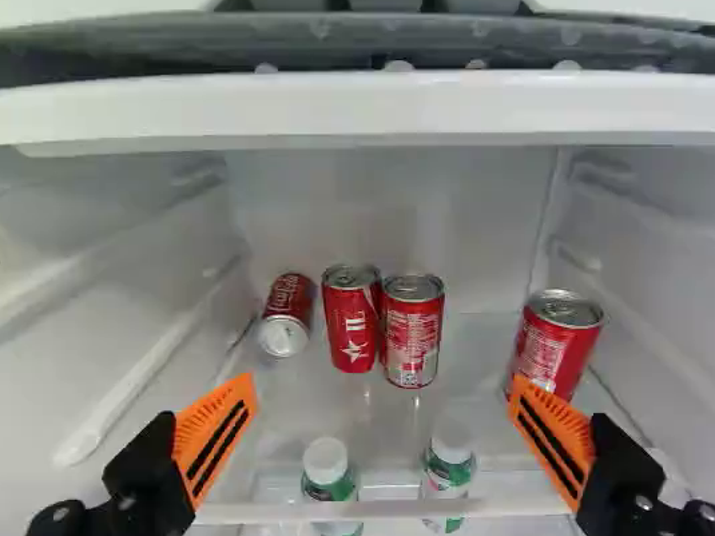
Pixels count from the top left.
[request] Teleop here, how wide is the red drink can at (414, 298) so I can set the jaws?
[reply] 4.9 cm
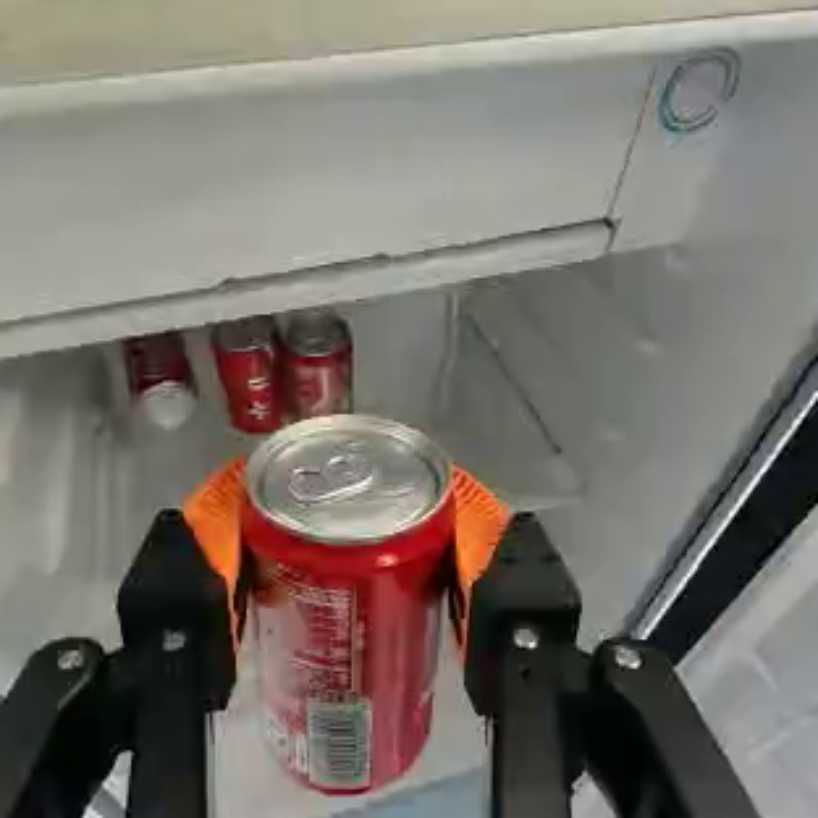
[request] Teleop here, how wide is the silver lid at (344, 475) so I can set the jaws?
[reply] 5.3 cm
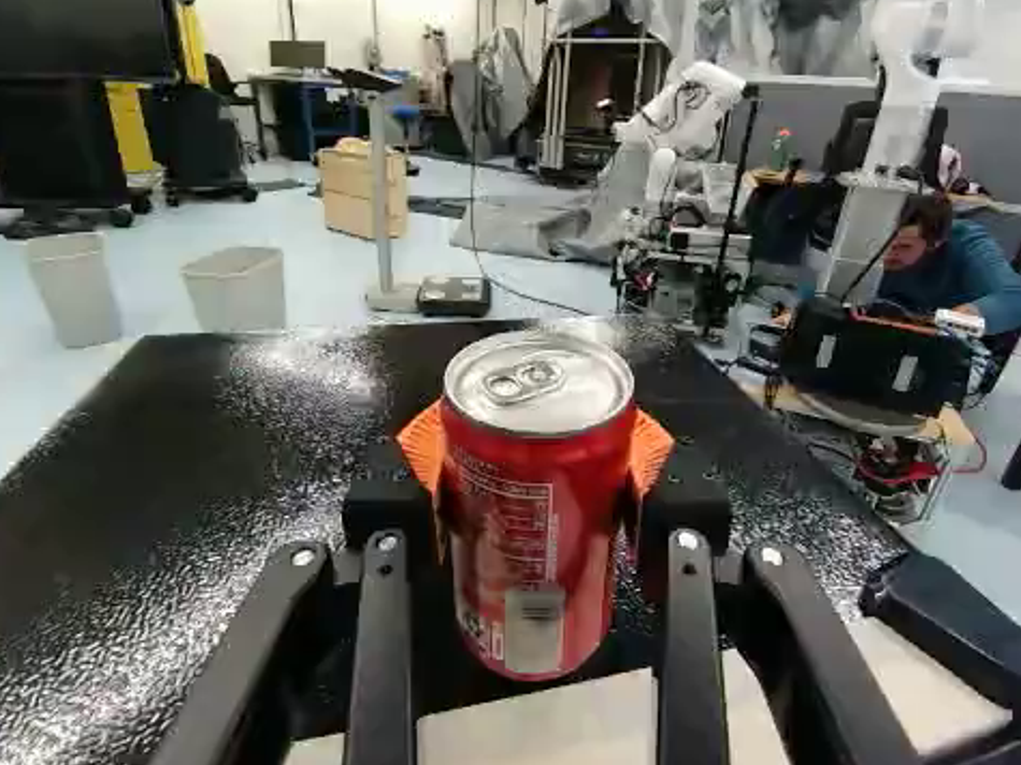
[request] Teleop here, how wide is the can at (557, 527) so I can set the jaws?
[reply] 4.9 cm
